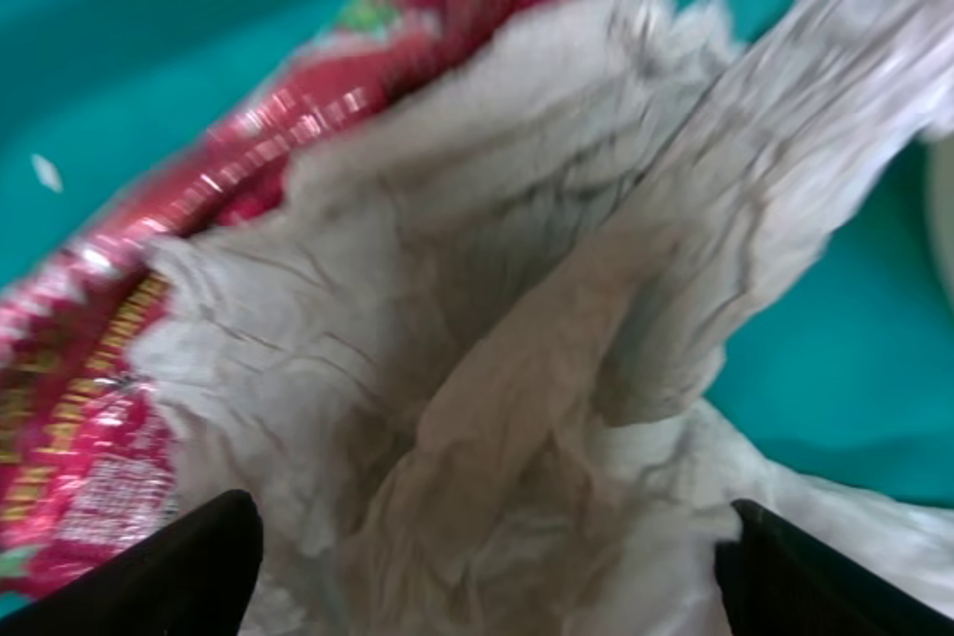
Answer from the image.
How far left/right must the TCP travel to sit in line with the red-and-white crinkled wrapper @ 48,440? A rough figure will do. Tell me briefly.
Looks like 0.07m to the left.
